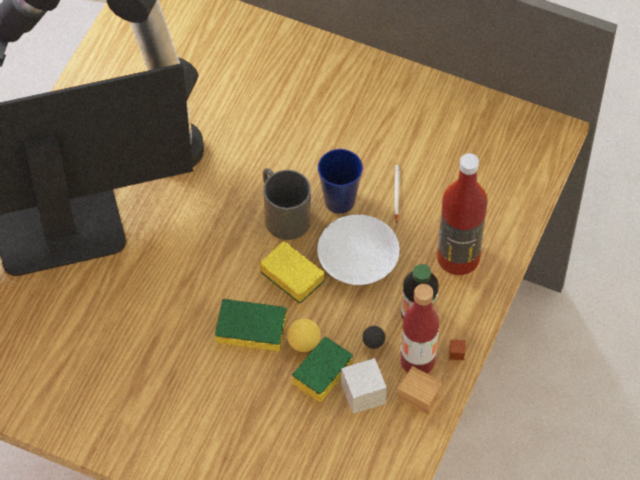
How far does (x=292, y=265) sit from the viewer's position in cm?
347.9

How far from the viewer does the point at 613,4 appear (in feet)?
15.095

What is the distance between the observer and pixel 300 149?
364.6 cm

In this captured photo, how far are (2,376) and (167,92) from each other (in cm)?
56.3

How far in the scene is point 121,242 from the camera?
11.581 feet

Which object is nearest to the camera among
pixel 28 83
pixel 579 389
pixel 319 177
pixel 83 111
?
pixel 83 111

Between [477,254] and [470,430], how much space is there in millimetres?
664

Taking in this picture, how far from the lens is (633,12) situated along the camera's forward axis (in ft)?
15.055

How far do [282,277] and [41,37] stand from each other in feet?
4.369

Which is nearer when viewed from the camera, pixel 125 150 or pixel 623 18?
pixel 125 150

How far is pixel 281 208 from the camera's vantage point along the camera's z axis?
3.459 meters

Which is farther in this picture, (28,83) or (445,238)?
(28,83)

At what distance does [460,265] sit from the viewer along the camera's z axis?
3.478 metres

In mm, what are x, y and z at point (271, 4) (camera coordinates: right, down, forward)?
(-92, -446, 3792)

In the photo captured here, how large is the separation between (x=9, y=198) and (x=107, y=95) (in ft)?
0.990

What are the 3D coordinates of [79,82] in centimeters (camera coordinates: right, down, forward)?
(-44.7, -29.3, 372.5)

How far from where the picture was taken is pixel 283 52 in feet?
12.342
